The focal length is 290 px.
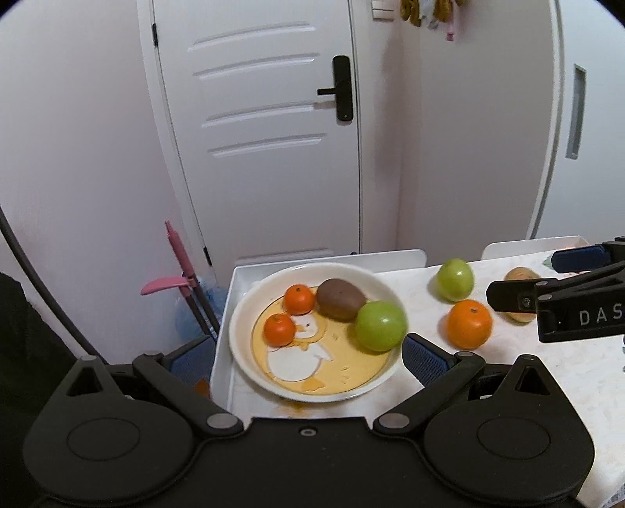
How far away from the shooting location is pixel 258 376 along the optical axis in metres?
0.243

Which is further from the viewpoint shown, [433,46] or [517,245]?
[433,46]

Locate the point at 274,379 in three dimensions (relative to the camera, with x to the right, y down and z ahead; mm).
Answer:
(-33, 105, 267)

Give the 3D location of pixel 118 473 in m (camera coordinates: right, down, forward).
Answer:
(-0.036, 0.039, 0.037)

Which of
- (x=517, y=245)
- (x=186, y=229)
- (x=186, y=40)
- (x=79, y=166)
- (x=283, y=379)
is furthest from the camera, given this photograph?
(x=186, y=229)

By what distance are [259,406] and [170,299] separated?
0.896 metres

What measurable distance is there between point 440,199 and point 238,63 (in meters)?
0.839

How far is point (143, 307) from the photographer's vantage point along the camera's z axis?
816 mm

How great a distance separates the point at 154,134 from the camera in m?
0.910

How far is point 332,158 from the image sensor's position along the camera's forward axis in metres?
1.069

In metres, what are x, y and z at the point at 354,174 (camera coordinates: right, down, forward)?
(0.182, -0.382, 1.108)

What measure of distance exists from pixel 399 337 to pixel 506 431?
0.224m

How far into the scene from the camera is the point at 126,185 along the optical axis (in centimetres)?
75.5

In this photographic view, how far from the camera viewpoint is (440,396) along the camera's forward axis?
69 mm

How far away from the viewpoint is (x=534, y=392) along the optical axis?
67 mm

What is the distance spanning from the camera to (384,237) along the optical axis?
128.3 cm

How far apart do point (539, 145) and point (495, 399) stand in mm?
529

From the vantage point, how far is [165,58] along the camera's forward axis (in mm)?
780

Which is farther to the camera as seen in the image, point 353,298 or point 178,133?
point 178,133

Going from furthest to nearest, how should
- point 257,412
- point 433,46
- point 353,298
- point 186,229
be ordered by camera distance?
point 186,229, point 433,46, point 353,298, point 257,412

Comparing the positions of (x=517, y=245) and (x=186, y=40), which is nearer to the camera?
(x=517, y=245)

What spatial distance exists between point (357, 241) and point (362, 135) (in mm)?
472

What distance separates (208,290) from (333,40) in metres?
0.959
